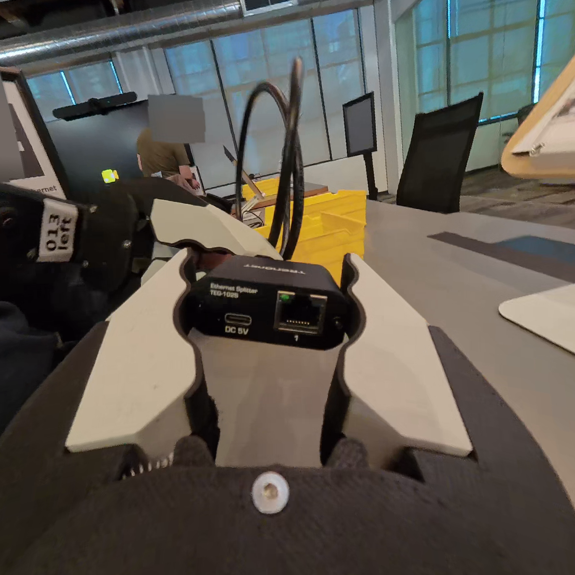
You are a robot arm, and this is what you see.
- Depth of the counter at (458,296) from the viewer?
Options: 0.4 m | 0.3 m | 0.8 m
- 0.4 m
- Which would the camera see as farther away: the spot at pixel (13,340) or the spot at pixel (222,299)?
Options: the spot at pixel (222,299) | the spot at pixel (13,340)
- the spot at pixel (13,340)
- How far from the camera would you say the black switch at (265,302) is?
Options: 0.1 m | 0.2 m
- 0.1 m
